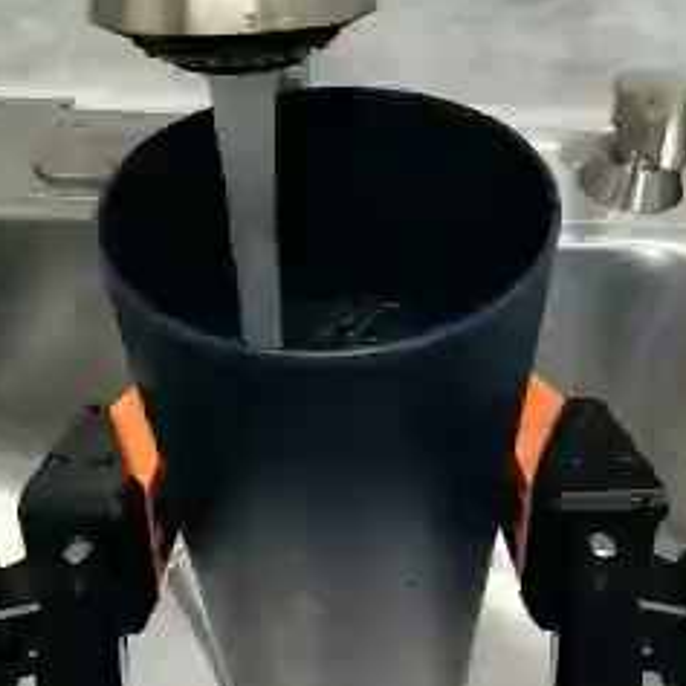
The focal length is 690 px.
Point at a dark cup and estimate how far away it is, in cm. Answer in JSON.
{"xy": [386, 212], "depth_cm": 16.6}
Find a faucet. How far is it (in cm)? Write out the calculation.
Position in the image: (638, 160)
Edge pixels: (622, 206), (663, 70)
Size in the image = sqrt((663 - 622)^2 + (206 - 70)^2) = 142 px
True size: about 6.7 cm
Depth = focal length * true size / size in the image = 690 * 6.7 / 142 = 32.6 cm
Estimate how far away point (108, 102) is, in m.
0.43
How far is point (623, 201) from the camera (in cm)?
34.5
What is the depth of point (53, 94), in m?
0.45
